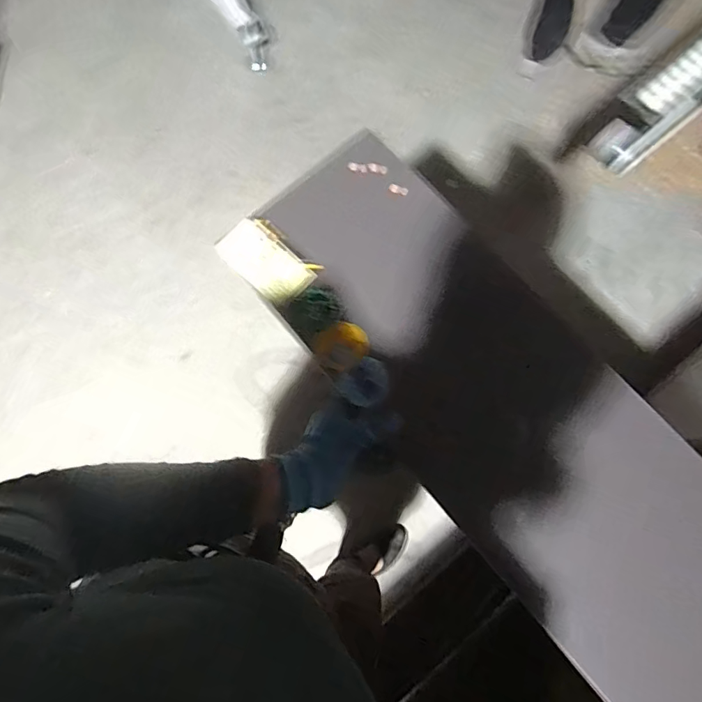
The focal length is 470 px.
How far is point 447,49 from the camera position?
1.720 m

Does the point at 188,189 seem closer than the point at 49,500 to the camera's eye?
No

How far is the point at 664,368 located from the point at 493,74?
1.169 metres

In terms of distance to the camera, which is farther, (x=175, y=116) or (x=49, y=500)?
(x=175, y=116)

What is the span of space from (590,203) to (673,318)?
468 mm

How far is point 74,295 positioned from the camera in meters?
1.575

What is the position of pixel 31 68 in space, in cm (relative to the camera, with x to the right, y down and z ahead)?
(-116.2, -102.6, 168.9)

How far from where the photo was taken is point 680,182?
166.9 cm

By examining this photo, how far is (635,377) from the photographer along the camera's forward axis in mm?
1454

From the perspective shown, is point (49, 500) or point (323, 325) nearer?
point (49, 500)

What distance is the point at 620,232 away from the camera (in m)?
1.545

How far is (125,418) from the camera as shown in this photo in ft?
4.845

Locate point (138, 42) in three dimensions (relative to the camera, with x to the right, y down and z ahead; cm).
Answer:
(-79.6, -115.5, 174.3)

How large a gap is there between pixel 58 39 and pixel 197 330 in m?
1.252

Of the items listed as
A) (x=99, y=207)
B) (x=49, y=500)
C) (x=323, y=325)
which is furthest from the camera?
(x=99, y=207)

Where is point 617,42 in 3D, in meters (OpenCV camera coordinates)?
(0.914, -1.056, 1.627)

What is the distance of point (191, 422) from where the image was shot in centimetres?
146.4

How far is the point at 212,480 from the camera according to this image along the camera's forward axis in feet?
1.334

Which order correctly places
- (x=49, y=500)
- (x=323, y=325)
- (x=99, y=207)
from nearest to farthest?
(x=49, y=500) → (x=323, y=325) → (x=99, y=207)

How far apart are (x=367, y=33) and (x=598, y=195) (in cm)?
104.0

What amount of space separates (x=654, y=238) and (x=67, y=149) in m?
1.980

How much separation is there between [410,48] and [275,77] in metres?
0.508

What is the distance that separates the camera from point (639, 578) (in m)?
0.636
